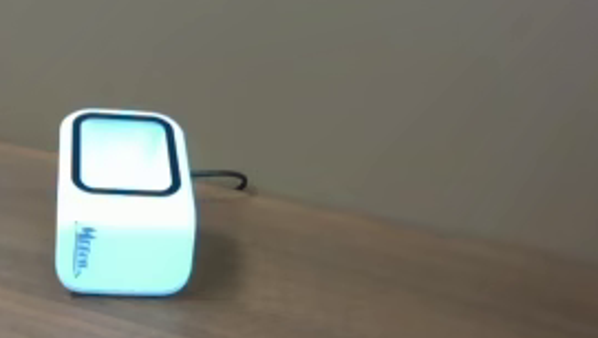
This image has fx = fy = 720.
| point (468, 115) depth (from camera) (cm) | 60.7 |
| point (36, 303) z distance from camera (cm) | 42.5 |
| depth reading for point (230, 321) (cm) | 45.2 |
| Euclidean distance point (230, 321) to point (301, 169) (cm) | 21.3 |
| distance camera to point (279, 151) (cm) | 63.4 |
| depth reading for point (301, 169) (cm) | 63.7 |
